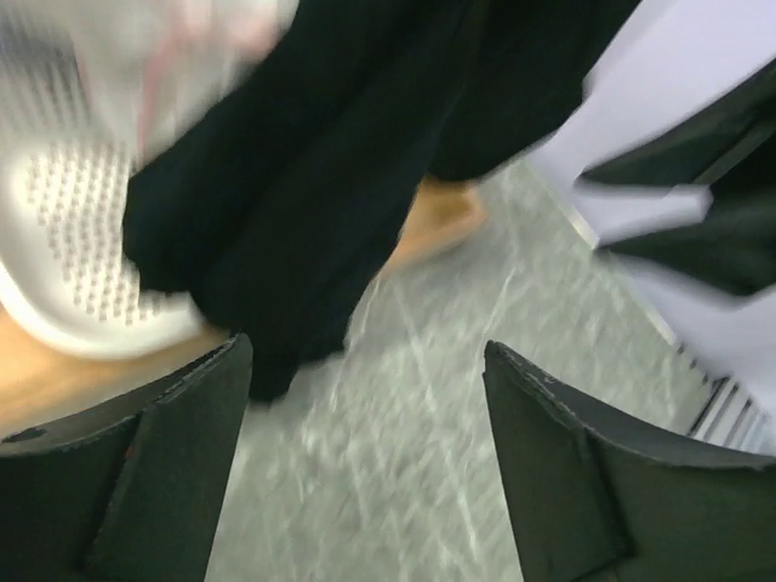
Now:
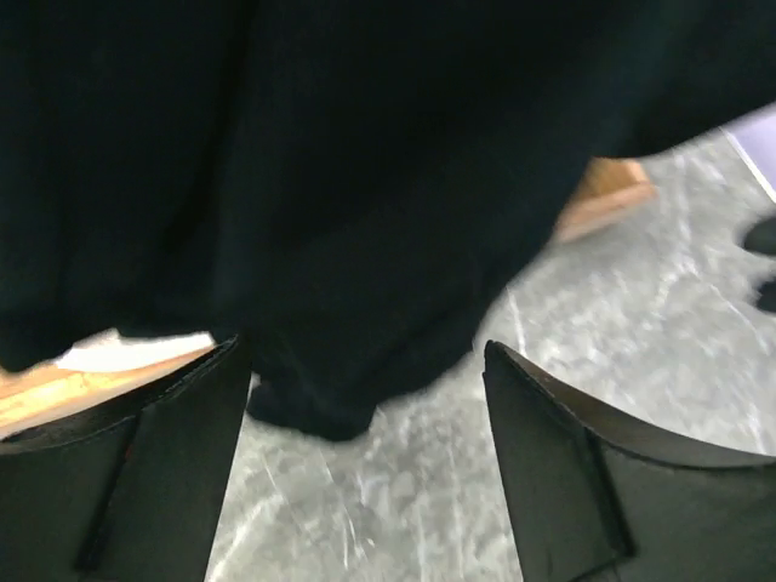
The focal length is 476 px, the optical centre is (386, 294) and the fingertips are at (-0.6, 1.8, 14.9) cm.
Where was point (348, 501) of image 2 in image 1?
[297, 453]
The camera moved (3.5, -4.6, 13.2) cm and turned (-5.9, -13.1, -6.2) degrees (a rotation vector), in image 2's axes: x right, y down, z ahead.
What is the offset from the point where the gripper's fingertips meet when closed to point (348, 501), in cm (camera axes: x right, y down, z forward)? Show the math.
Same point in image 1: (297, 453)
Lens distortion: small
Corrected for the turn = (297, 453) rotated by (5.9, 13.1, 6.2) degrees = (394, 393)
Disparity in y = 393 - 501 = -108 px
Pixels from centre = 393 - 294 = 99 px
Depth = (focal length * move down - pixels from centre * move ahead) / disparity = (476 * (-4.6) - 99 * 13.2) / (-108) = (-2189.6 - 1306.8) / (-108) = -3496.4 / (-108) = 32.4 cm
Right of the camera = (x - centre x) * depth / focal length = (348 - 386) * 32.4 / 476 = -2.6 cm
Down from the camera = (y - centre y) * depth / focal length = (501 - 294) * 32.4 / 476 = 14.1 cm
From the fingertips = (right, down, depth) - fingertips = (-2.6, 14.1, 32.4) - (-0.6, 1.8, 14.9) = (-2.0, 12.3, 17.5) cm
Between the fingers? no
